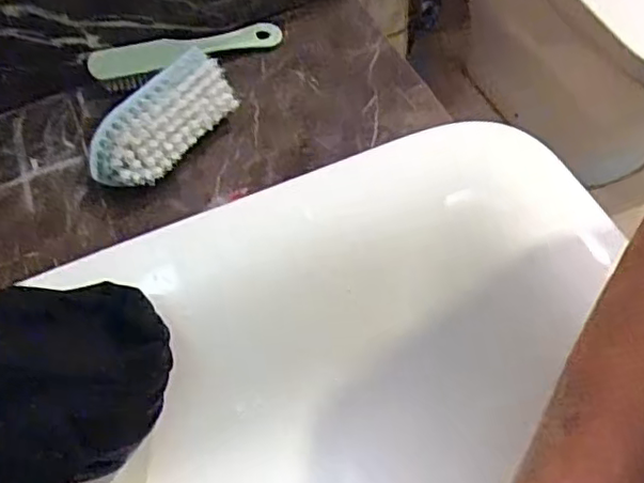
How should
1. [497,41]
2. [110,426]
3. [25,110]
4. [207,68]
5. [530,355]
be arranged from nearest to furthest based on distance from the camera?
[110,426], [530,355], [207,68], [25,110], [497,41]

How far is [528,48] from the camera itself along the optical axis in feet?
4.180

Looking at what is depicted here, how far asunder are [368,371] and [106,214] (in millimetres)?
246

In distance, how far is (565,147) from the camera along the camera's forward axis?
4.643 feet

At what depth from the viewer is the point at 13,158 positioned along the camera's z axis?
1.765 ft

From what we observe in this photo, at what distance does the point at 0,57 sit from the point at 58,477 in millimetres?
382

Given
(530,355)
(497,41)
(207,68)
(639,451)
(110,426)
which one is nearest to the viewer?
(639,451)

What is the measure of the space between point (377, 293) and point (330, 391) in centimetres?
6.2

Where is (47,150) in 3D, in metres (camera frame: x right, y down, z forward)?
(-0.227, -0.076, 0.550)

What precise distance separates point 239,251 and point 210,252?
0.62 inches

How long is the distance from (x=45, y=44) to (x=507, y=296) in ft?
1.372

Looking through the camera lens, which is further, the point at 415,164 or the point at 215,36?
the point at 215,36

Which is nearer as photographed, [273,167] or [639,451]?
[639,451]

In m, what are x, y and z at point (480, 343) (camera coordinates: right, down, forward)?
(0.087, 0.056, 0.365)

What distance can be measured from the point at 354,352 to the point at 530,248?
0.365 ft

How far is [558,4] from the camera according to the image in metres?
1.207

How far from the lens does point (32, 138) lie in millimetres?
554

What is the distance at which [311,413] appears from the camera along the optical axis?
14.77 inches

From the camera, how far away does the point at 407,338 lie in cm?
36.9

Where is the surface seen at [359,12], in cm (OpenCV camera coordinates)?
(3.4, -20.9, 60.4)

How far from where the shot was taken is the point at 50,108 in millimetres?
569

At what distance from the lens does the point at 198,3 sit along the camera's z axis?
0.569 m
